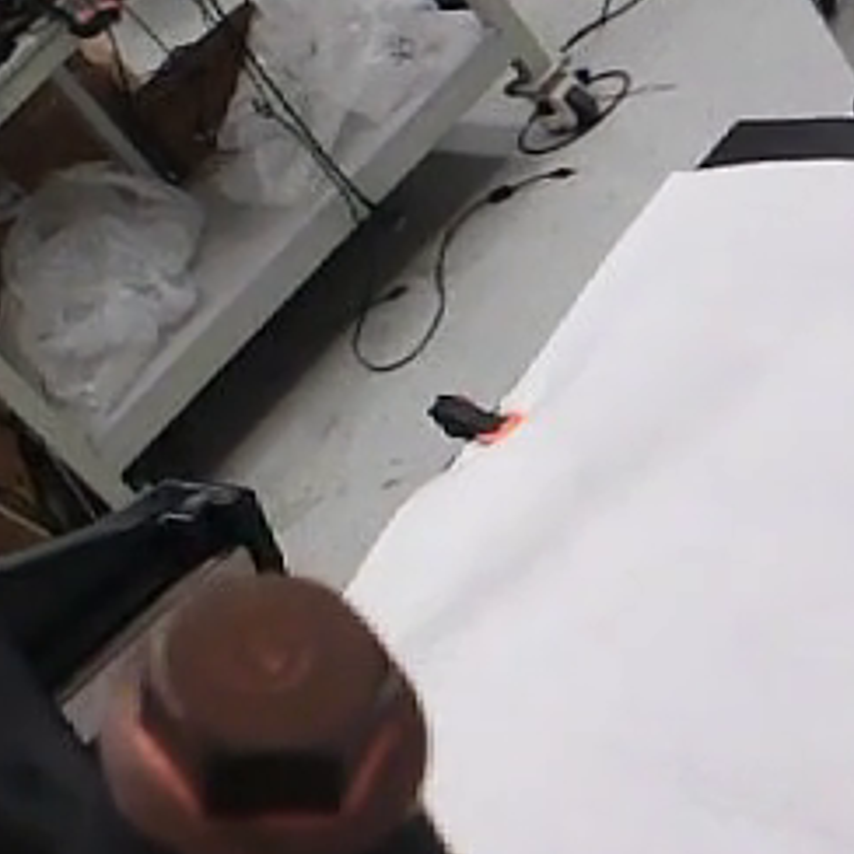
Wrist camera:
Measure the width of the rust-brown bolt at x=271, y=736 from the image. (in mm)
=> 18 mm.
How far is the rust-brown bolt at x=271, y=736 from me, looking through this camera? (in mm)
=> 99 mm.
